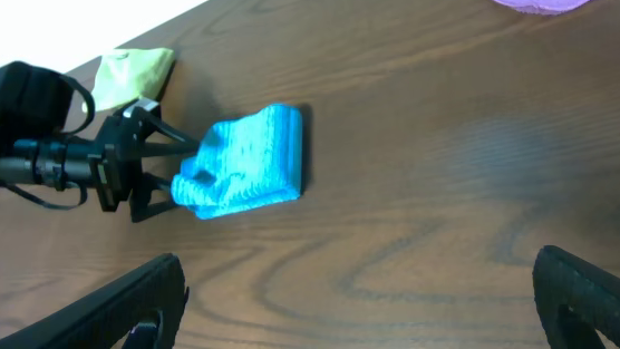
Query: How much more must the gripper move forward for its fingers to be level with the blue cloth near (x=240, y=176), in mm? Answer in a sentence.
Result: The forward distance from the fingertips along the gripper's pointing direction to the blue cloth near (x=240, y=176) is 268 millimetres.
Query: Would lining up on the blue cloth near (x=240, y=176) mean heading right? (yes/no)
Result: no
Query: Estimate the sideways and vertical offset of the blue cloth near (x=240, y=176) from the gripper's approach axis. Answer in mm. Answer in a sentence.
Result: Aligning the claw with the blue cloth near (x=240, y=176) in the tool frame takes 120 millimetres to the left and 120 millimetres down.
